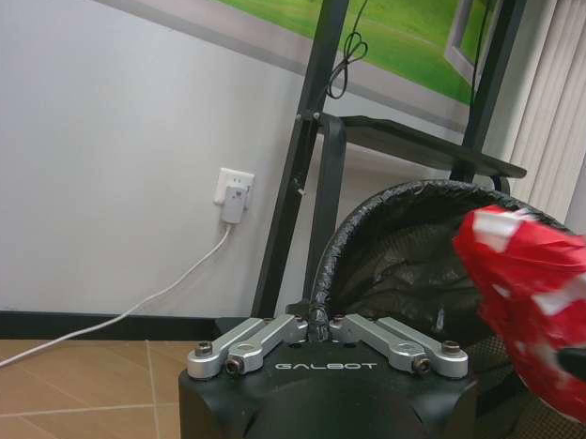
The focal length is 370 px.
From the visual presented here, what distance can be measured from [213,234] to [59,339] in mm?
368

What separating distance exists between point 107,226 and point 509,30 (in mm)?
1055

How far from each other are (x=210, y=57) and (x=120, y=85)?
186mm

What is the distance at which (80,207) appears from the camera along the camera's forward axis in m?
0.73

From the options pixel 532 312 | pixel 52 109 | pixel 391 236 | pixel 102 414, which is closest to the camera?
pixel 532 312

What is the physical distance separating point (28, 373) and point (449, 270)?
73.0 cm

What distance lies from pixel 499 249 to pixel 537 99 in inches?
42.86

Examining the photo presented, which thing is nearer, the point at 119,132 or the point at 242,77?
the point at 119,132

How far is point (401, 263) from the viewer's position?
0.25 meters

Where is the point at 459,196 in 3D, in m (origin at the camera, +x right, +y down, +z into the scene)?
(0.108, -0.015, 0.239)

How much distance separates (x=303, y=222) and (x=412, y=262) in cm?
68.3

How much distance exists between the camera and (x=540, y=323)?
141 mm

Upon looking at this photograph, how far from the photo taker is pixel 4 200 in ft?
2.22

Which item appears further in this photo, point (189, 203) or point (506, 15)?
point (506, 15)

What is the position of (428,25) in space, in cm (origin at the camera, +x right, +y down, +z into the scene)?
(35.3, -50.3, 96.0)

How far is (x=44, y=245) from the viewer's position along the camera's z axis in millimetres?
718

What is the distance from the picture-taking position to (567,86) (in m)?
1.03

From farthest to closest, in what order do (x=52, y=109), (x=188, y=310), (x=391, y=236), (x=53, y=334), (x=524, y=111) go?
(x=524, y=111) > (x=188, y=310) > (x=53, y=334) > (x=52, y=109) > (x=391, y=236)

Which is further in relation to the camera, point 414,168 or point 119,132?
point 414,168

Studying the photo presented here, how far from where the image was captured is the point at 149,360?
0.76 metres

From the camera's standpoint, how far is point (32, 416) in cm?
55.7

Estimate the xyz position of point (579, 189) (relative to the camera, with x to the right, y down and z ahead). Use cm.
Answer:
(90.9, -9.6, 115.6)

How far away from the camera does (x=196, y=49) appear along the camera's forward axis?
75.0 centimetres
